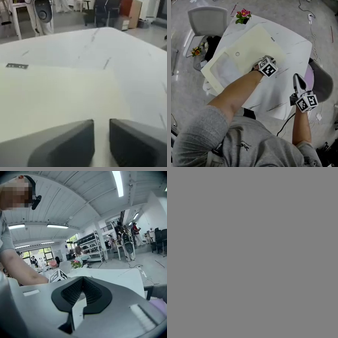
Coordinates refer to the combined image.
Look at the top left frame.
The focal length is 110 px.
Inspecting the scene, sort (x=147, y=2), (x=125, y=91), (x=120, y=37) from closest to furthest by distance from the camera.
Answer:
(x=125, y=91)
(x=120, y=37)
(x=147, y=2)

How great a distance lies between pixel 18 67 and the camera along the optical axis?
0.198 metres

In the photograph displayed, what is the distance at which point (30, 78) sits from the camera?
17.7cm

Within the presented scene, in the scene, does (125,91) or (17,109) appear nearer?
(17,109)

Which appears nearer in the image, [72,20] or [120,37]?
[120,37]

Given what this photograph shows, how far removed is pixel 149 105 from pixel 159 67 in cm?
11.4

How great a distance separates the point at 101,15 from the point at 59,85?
3.112 meters

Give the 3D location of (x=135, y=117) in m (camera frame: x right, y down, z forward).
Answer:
(0.061, 0.042, 0.128)

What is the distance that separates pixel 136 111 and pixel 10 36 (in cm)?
318.2

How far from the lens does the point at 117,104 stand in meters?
0.143

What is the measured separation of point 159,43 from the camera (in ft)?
7.836

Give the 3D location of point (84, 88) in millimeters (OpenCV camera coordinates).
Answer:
(1, 7, 166)

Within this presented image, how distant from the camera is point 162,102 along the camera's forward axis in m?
0.141

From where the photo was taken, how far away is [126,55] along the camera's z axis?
238 mm

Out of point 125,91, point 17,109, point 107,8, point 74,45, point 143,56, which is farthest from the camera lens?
point 107,8

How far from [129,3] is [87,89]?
11.253 ft

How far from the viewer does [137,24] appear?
3.242 meters

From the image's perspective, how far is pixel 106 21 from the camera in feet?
8.944

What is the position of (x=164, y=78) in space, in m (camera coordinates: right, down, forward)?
(0.146, -0.006, 0.178)

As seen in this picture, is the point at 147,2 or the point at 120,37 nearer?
the point at 120,37

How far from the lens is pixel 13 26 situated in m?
2.370

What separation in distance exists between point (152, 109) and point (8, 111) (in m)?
0.182

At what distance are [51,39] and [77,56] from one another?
0.123 m
